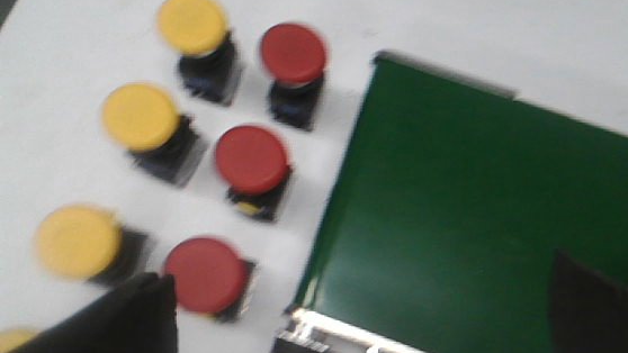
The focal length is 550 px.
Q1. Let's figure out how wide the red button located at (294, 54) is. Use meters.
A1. I'd say 0.035m.

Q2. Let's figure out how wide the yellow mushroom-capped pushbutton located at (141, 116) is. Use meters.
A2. I'd say 0.039m.

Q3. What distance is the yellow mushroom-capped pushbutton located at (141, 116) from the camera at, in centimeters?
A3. It's roughly 28.6cm from the lens.

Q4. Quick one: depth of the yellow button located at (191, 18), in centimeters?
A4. The yellow button located at (191, 18) sits about 30.2cm away.

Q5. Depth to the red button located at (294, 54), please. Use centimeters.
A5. About 29.9cm from the camera.

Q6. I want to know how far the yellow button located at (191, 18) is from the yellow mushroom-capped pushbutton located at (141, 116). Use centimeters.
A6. My estimate is 6.1cm.

